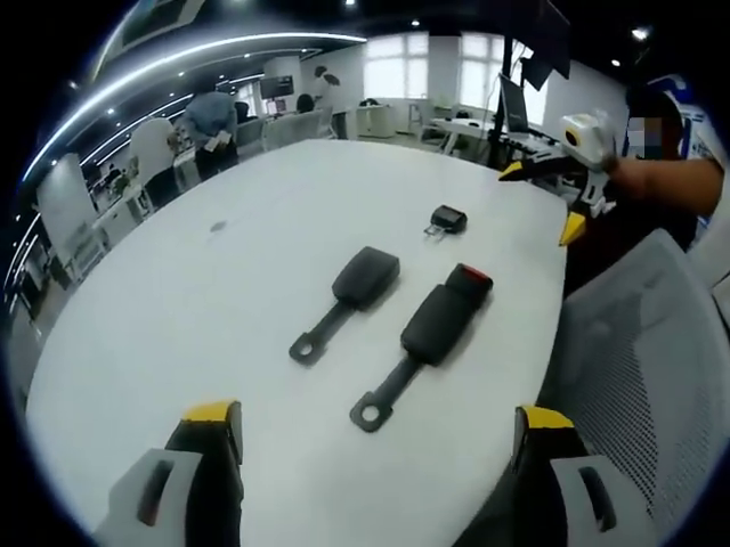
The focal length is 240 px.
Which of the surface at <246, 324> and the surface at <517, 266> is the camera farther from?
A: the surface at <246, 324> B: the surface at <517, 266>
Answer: B: the surface at <517, 266>
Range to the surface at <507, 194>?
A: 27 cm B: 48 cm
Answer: B: 48 cm
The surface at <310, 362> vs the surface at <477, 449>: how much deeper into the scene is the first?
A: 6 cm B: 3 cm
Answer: A: 6 cm
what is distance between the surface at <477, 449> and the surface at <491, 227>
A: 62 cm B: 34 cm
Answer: B: 34 cm
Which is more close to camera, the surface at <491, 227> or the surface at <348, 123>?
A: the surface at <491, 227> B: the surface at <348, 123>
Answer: A: the surface at <491, 227>
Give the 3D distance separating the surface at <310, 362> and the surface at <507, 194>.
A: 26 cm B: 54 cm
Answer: B: 54 cm
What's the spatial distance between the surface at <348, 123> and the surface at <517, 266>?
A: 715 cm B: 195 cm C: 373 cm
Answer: C: 373 cm
